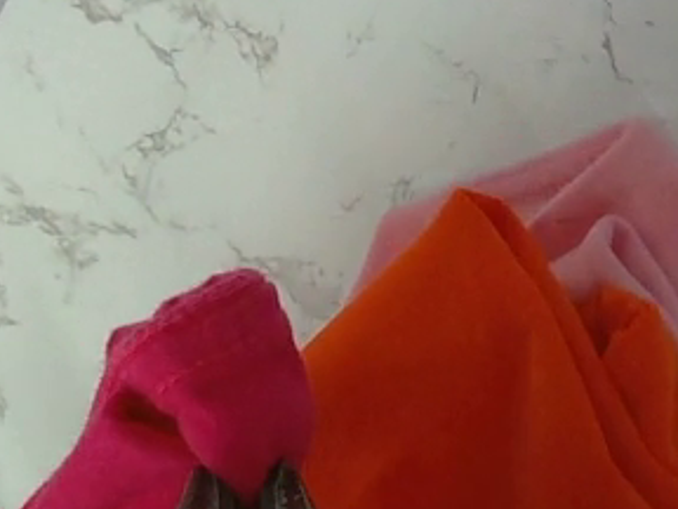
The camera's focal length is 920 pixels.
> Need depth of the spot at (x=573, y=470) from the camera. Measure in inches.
7.7 in
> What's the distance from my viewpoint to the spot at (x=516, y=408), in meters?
0.211 m
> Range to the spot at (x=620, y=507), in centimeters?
19.0 cm
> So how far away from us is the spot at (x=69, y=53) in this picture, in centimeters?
38.3 cm
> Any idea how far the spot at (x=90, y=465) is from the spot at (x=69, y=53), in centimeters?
27.0 cm
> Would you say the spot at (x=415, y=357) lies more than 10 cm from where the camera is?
yes
